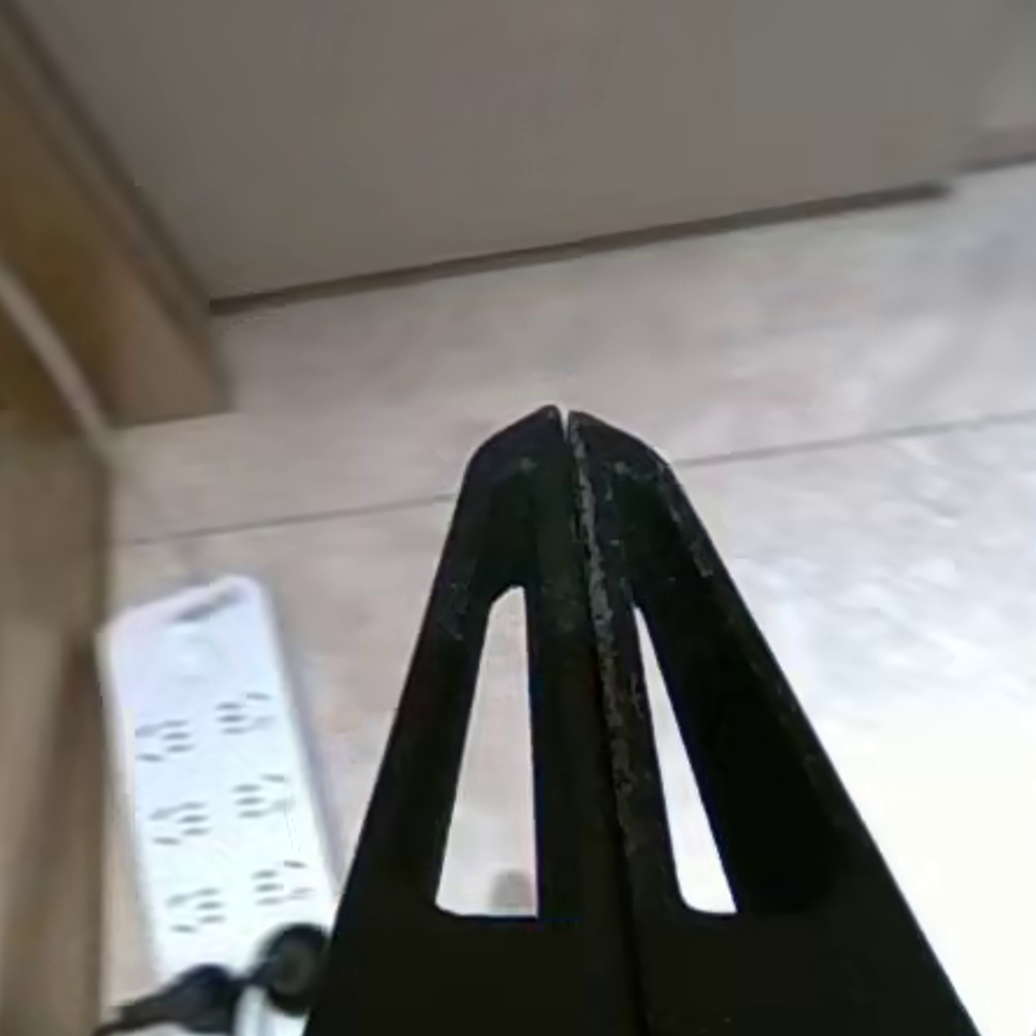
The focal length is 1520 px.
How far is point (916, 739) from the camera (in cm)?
70.0
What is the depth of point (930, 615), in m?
0.718
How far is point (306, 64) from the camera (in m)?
0.649
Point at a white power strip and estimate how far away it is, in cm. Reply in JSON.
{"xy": [210, 750], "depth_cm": 73.4}
